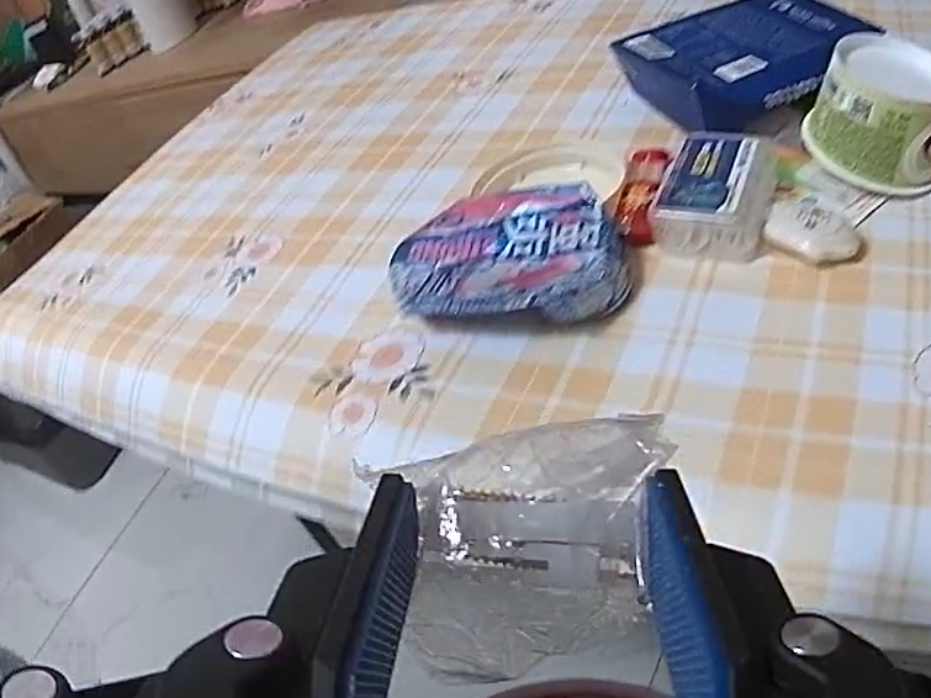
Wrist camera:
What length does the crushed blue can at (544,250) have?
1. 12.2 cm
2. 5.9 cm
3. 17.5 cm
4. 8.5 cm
1
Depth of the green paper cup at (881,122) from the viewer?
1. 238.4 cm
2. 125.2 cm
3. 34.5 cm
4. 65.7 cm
3
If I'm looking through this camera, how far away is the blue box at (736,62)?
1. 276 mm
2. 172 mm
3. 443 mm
3
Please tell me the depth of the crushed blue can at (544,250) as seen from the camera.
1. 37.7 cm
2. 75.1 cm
1
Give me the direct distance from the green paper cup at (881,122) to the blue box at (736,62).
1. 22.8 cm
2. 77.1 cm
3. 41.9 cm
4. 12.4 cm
4
